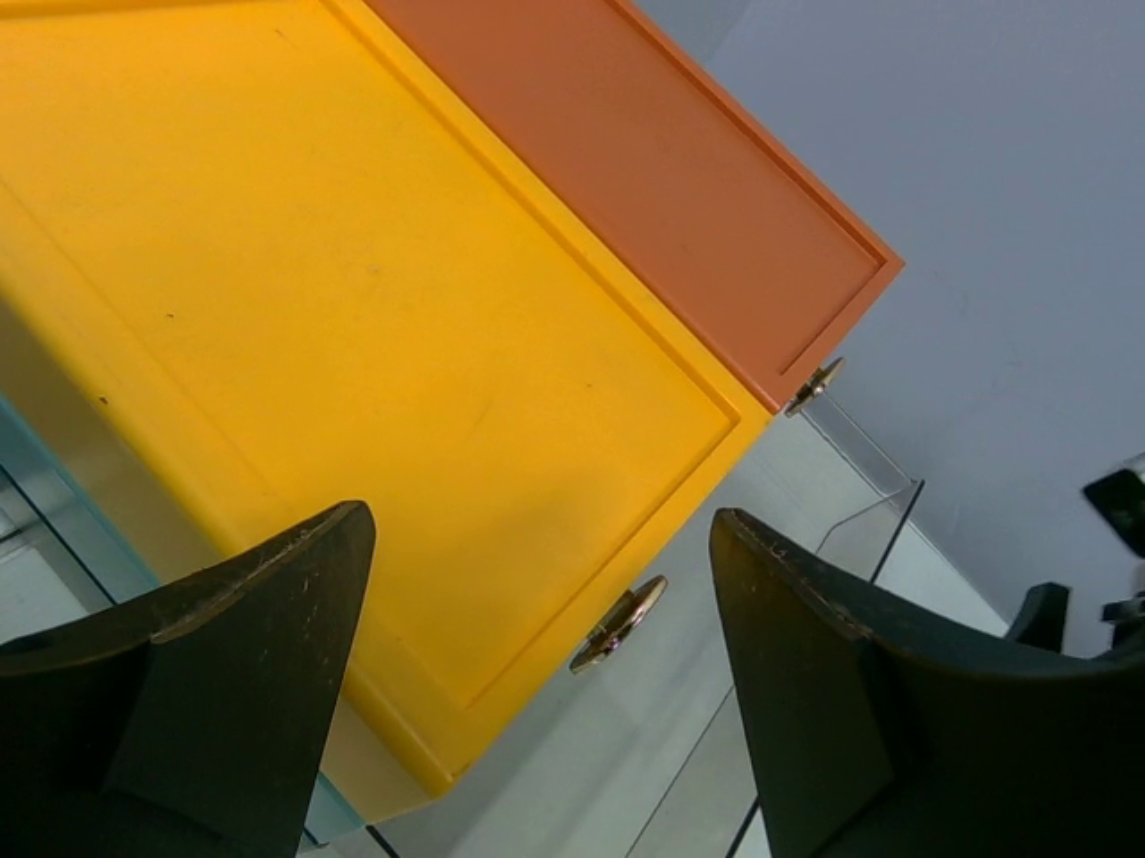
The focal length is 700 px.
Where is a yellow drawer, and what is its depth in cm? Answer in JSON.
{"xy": [312, 295], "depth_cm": 18.9}
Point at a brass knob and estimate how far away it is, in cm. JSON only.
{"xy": [602, 647], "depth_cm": 19.8}
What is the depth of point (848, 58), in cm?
54.1
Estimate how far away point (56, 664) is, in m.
0.063
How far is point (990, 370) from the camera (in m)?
0.590
